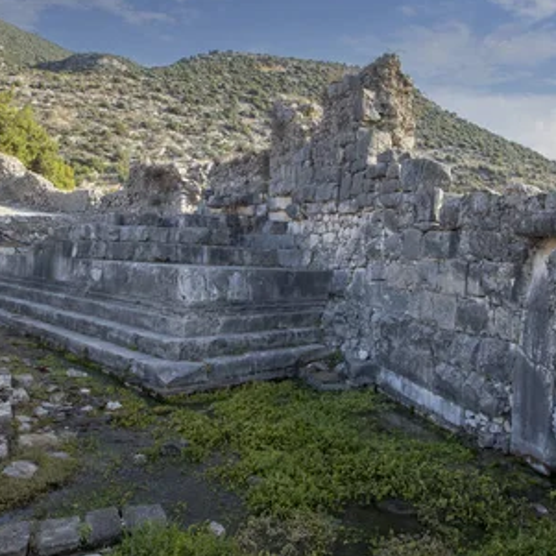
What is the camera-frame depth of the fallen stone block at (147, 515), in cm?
360.0
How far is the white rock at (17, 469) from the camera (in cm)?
421.5
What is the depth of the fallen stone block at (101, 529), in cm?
344.0
